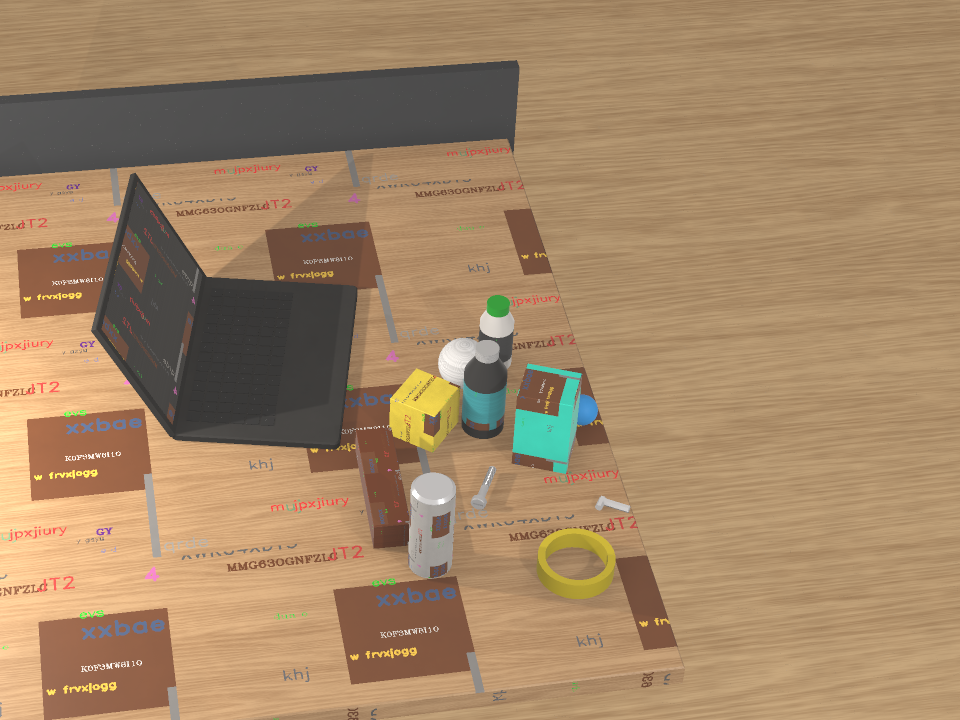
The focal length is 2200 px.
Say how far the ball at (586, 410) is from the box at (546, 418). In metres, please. 0.11 m.
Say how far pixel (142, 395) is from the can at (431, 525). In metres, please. 0.43 m.
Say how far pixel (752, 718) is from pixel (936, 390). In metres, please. 0.86 m.
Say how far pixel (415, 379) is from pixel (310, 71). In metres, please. 1.90 m.
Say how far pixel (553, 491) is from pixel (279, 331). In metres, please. 0.45 m.
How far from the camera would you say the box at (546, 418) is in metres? 2.73 m.
